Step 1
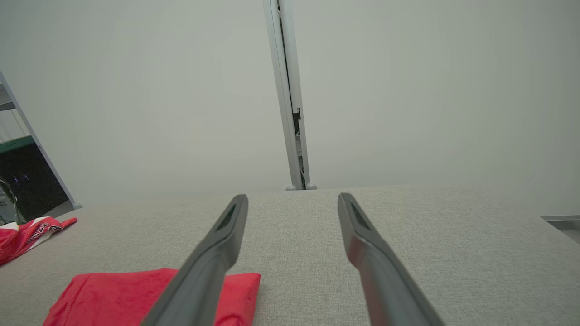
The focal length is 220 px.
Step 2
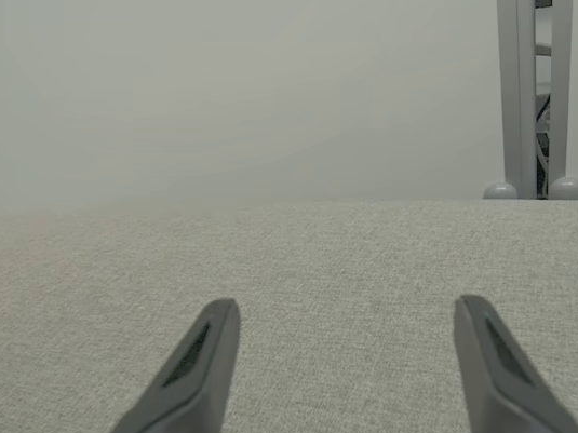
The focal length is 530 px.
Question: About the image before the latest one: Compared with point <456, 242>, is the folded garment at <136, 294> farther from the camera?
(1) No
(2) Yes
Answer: (1) No

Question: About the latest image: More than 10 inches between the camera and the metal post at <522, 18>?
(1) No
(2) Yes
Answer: (2) Yes

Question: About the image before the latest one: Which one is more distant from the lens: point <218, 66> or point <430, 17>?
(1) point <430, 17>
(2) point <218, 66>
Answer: (2) point <218, 66>

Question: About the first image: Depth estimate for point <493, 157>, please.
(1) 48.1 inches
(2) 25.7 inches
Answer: (2) 25.7 inches

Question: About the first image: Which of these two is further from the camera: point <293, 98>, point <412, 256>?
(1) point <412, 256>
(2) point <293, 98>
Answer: (2) point <293, 98>

